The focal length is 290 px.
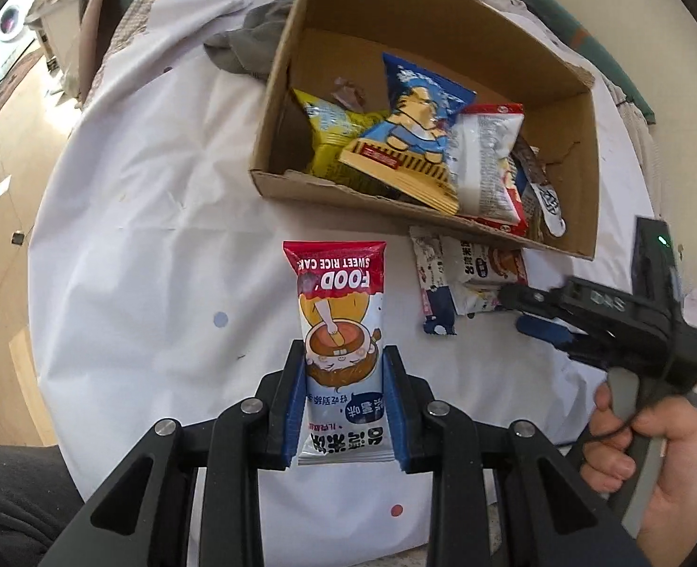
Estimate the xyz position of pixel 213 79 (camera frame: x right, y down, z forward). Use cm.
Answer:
(-13.2, -19.9, 21.1)

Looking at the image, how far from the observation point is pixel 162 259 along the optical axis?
169 mm

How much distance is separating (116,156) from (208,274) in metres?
0.15

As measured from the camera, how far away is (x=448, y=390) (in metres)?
0.21

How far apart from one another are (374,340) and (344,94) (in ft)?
0.68

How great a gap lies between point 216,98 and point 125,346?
0.22m

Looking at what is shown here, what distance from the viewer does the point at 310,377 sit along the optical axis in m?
0.11

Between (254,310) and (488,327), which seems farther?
(488,327)

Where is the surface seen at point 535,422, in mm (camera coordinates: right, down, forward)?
(190, 141, 226)

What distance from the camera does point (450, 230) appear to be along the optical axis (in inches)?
8.97

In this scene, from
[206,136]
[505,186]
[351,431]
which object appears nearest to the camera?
[351,431]

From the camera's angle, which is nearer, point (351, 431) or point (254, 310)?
point (351, 431)

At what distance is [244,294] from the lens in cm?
18.3

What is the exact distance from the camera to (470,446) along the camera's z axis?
0.203ft

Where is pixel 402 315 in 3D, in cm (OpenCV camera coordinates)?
(4.0, 2.4, 21.4)

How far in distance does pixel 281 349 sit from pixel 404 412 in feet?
0.40

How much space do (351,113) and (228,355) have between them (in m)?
0.18

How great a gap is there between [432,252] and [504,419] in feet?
0.55

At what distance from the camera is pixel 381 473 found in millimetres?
176

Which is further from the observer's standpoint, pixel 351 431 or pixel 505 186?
pixel 505 186

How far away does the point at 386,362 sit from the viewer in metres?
0.11

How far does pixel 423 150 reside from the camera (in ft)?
0.49

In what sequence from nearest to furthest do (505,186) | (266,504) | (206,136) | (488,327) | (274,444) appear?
(274,444), (266,504), (505,186), (206,136), (488,327)
